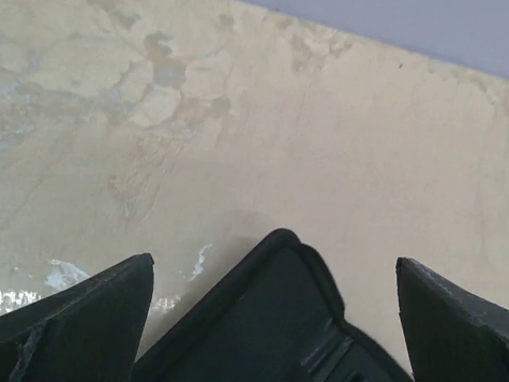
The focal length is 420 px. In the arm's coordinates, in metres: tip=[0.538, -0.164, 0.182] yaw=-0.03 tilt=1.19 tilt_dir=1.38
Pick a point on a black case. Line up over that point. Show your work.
Black case: at (264, 369)
Spot straight below the gripper: (206, 294)
Gap right in the picture ≈ 0.047 m
Gap up in the picture ≈ -0.045 m
Picture right, in the arm's axes = (cos(yaw), sin(yaw)) = (cos(-0.03), sin(-0.03)) = (1.000, -0.030)
Picture up, in the arm's axes = (-sin(yaw), cos(yaw)) = (0.030, 1.000)
Move = gap right × picture right + gap up × picture up = 0.047 × (1.000, -0.030) + (-0.045) × (0.030, 1.000) = (0.046, -0.046) m
New position = tip + move = (0.538, -0.164) + (0.046, -0.046) = (0.584, -0.210) m
Length of the move = √(0.046² + (-0.046)²) = 0.065 m
Lined up before moving (within 0.02 m)? 0.065 ≥ 0.02, so no
